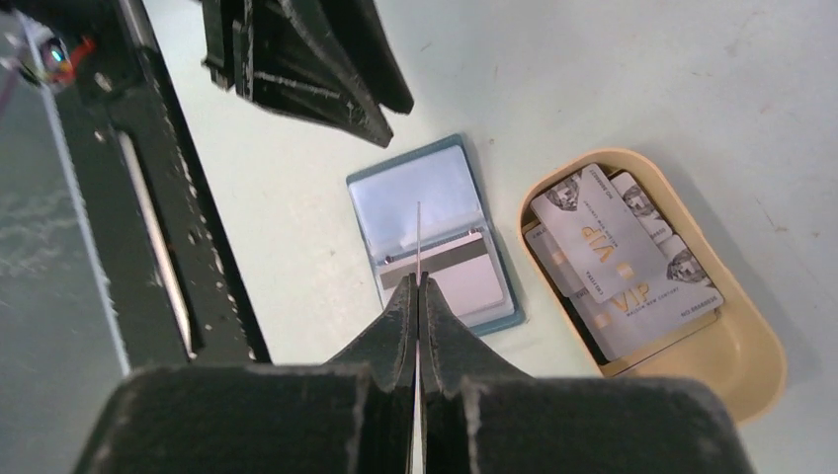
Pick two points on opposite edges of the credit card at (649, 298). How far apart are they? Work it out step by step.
Physical size: about 8.5 cm
Opposite edges: (592, 334), (702, 267)
Size in pixels = sqrt((702 - 592)^2 + (334 - 267)^2) = 129 px
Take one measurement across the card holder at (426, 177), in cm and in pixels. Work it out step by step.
Physical size: about 10.2 cm
Opposite edges: (371, 268), (492, 227)
Size in pixels = sqrt((492 - 371)^2 + (268 - 227)^2) = 128 px
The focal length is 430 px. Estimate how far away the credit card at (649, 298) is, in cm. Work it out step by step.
Distance = focal length * physical size / size in pixels = 430 * 8.5 / 129 = 28.3 cm
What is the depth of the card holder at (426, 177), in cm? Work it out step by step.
Distance = focal length * physical size / size in pixels = 430 * 10.2 / 128 = 34.3 cm
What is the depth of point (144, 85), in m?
0.42
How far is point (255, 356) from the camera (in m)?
0.37
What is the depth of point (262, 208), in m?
0.38
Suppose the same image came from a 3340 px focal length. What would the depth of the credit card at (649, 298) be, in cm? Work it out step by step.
Distance = focal length * physical size / size in pixels = 3340 * 8.5 / 129 = 220.1 cm
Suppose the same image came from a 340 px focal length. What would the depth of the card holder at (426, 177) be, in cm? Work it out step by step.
Distance = focal length * physical size / size in pixels = 340 * 10.2 / 128 = 27.1 cm
